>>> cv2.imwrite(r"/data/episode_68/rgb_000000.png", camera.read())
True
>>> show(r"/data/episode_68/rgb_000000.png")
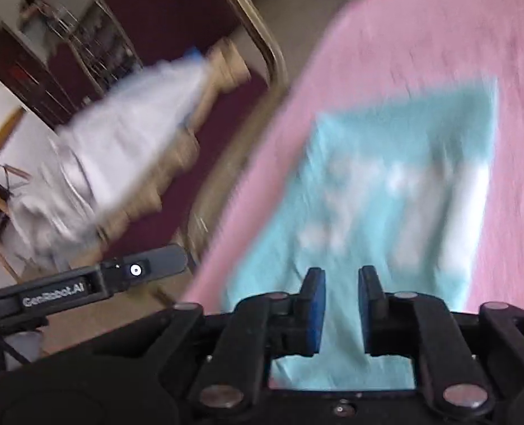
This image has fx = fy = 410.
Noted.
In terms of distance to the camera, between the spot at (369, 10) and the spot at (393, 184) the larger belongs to the spot at (369, 10).
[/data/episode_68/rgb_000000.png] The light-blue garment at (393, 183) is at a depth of 30.9 centimetres.
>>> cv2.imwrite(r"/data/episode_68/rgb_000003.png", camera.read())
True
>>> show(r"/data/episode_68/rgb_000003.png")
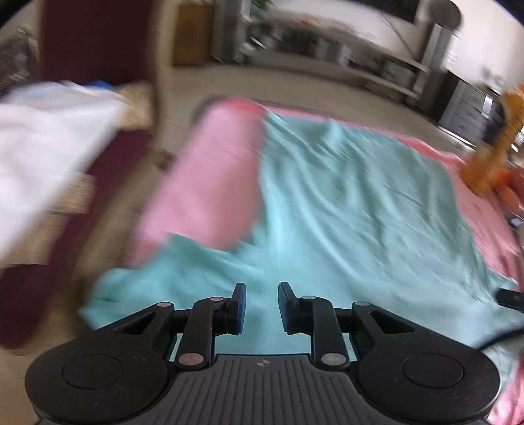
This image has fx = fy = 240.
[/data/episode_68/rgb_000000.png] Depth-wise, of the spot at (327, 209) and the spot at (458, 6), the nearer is the spot at (327, 209).
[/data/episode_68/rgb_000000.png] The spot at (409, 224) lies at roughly 27.8 centimetres from the camera.
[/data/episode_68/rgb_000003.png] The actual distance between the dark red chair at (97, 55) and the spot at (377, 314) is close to 47.5 centimetres.
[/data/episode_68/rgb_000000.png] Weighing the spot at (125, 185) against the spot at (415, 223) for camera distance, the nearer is the spot at (415, 223).
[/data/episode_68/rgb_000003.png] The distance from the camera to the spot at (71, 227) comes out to 15.5 centimetres.
